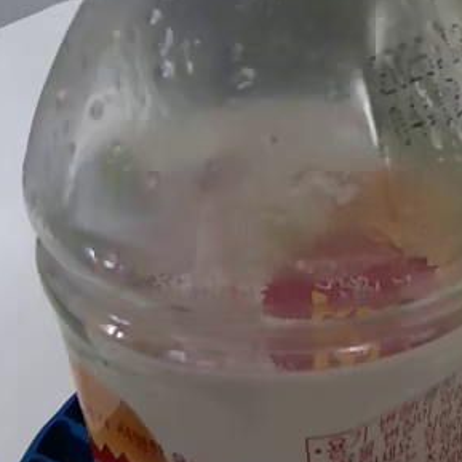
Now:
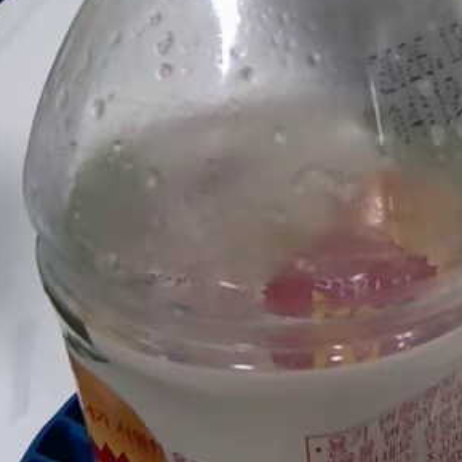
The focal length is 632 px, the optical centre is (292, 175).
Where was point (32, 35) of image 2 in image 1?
out of view
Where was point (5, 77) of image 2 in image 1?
out of view
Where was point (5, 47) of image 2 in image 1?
out of view
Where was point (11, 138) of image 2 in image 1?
out of view
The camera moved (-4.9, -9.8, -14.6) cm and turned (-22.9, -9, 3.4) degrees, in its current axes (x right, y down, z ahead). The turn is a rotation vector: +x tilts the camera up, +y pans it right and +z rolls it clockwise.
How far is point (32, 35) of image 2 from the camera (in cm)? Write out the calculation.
In image 1: out of view, so can't triangulate
Depth by eye ≈ 76.0 cm
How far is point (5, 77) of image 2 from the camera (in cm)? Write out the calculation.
In image 1: out of view, so can't triangulate
Depth by eye ≈ 72.9 cm
